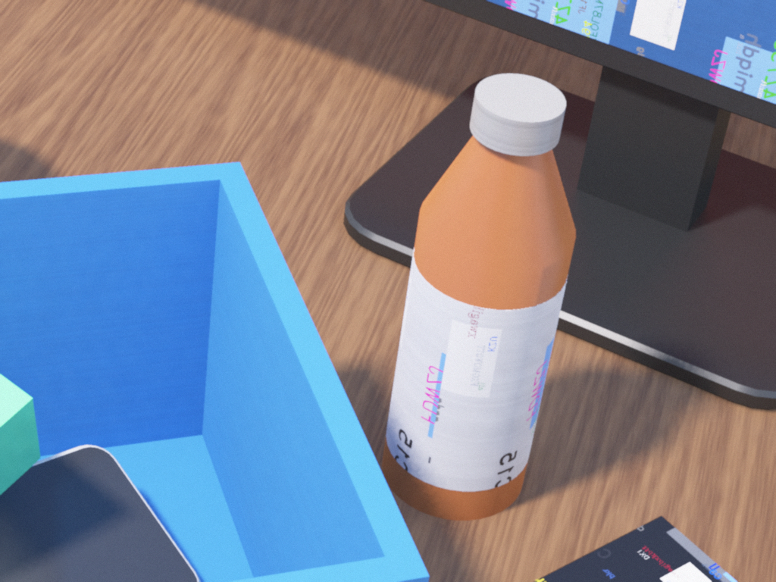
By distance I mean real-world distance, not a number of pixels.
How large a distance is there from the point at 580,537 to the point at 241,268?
17.0cm

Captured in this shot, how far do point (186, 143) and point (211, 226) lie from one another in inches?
9.02

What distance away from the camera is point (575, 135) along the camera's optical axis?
2.915ft

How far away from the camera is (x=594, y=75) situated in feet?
3.138

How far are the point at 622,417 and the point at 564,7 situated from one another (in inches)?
7.16

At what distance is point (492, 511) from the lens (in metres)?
0.686

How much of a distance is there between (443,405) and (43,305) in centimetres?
14.4

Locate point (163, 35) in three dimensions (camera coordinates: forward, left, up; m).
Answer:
(0.939, 0.114, 0.129)

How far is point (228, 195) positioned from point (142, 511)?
0.371 feet

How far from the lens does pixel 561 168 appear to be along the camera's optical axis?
2.833ft

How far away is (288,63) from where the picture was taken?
931 millimetres

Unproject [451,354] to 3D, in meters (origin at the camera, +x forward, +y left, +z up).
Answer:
(0.638, -0.022, -0.022)

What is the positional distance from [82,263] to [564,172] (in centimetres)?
29.8

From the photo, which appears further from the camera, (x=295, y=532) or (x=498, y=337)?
(x=498, y=337)

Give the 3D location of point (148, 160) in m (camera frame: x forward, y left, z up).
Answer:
(0.848, 0.110, 0.060)

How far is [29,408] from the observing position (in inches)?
22.74

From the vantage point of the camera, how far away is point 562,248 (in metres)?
0.623

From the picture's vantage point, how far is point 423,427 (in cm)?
66.3

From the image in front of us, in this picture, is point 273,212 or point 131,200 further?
point 273,212

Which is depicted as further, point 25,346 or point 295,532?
point 25,346

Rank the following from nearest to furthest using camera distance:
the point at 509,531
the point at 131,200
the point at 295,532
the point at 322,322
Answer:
the point at 295,532 < the point at 131,200 < the point at 509,531 < the point at 322,322

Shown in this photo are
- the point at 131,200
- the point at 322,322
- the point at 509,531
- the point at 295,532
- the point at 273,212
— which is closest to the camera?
the point at 295,532

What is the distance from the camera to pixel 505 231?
24.02 inches
